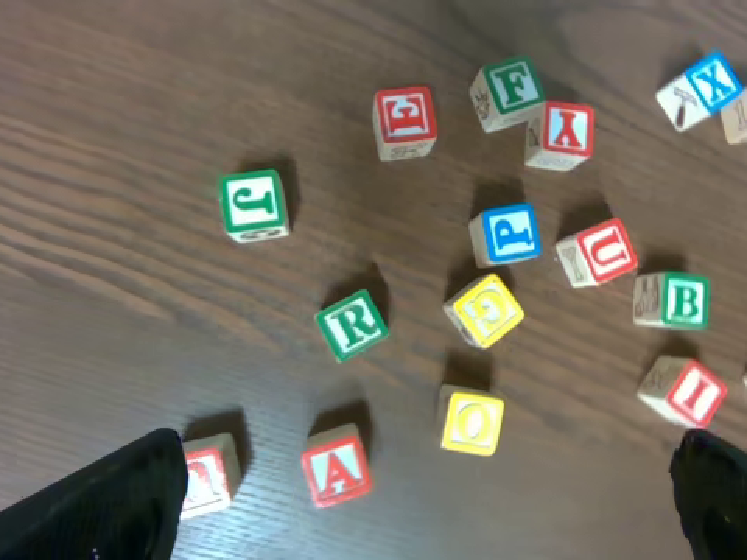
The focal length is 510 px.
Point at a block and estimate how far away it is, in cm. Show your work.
Pixel: (506, 91)
Opposite edges: (474, 103), (539, 83)
Size in the image = √((539 − 474)² + (103 − 83)²) = 68 px
Real size ≈ 3.9 cm
Depth = focal length × real size / size in the image = 510 × 3.9 / 68 = 29.2 cm
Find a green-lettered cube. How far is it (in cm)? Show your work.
Pixel: (350, 321)
Opposite edges: (327, 339), (376, 312)
Size in the image = √((376 − 327)² + (339 − 312)²) = 56 px
Real size ≈ 2.8 cm
Depth = focal length × real size / size in the image = 510 × 2.8 / 56 = 25.5 cm
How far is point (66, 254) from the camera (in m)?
0.269
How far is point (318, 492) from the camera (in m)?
0.253
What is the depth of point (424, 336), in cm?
29.7
